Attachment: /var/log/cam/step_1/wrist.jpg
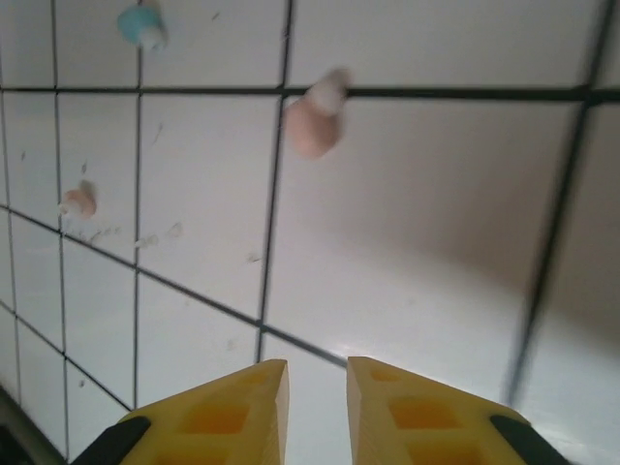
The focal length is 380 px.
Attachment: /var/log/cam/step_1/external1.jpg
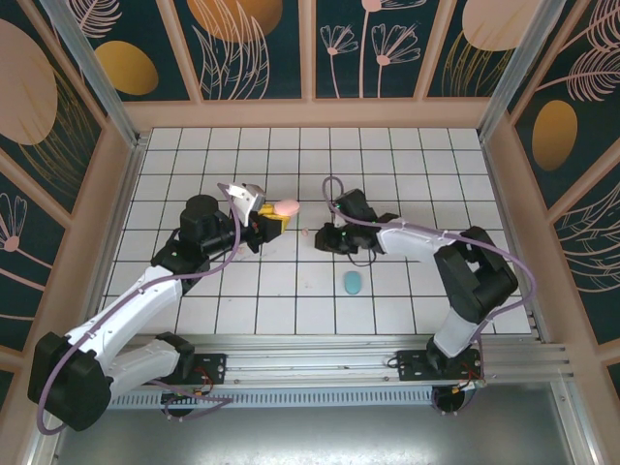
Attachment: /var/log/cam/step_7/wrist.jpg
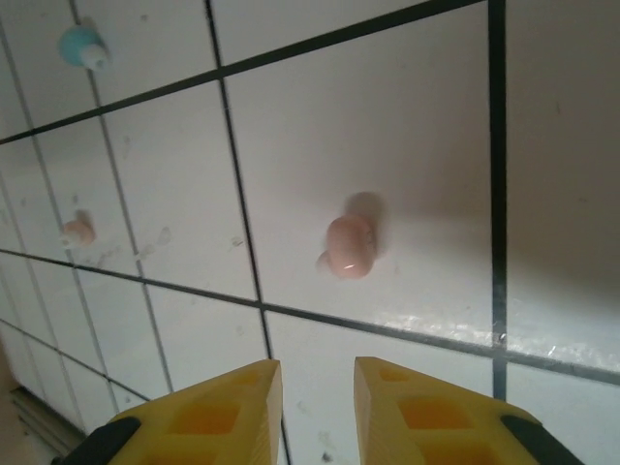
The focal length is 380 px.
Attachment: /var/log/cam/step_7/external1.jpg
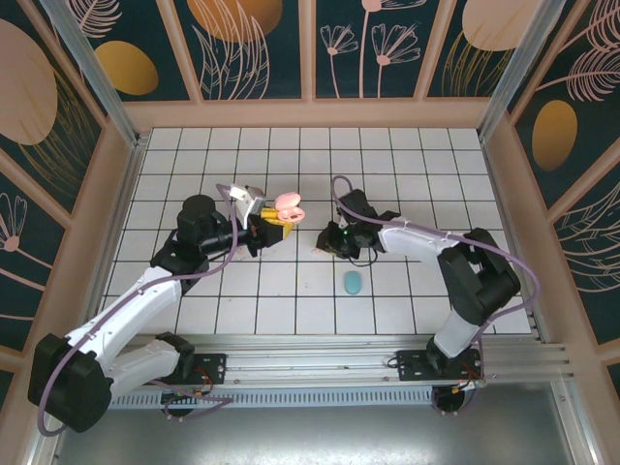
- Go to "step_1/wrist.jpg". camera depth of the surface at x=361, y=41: 13 cm
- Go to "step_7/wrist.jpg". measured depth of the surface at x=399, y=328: 13 cm
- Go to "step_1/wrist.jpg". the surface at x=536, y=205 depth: 10 cm
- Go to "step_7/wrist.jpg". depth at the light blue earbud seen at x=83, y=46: 18 cm
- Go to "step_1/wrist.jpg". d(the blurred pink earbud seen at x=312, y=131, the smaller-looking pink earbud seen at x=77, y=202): 17 cm
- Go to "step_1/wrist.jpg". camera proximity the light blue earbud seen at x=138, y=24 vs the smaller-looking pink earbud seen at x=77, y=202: the light blue earbud
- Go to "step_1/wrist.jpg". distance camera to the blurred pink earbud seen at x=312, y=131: 14 cm
